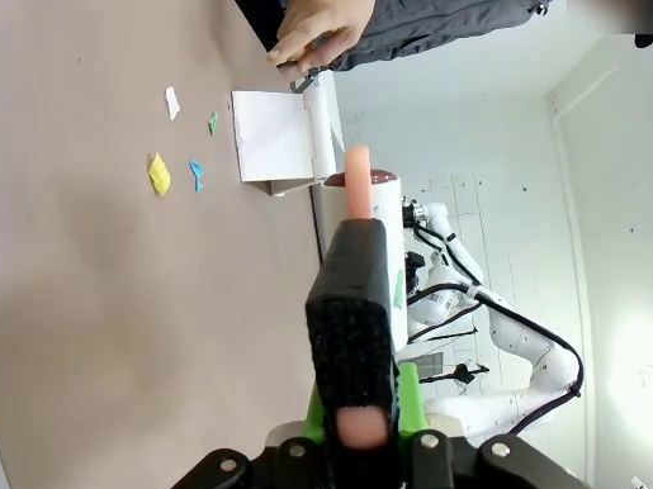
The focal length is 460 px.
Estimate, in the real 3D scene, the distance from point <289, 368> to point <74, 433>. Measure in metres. 0.4m
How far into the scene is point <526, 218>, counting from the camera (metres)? 3.9m
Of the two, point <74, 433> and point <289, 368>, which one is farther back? point <289, 368>
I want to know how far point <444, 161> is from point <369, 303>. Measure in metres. 4.1m
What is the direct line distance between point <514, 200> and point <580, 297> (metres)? 1.1m
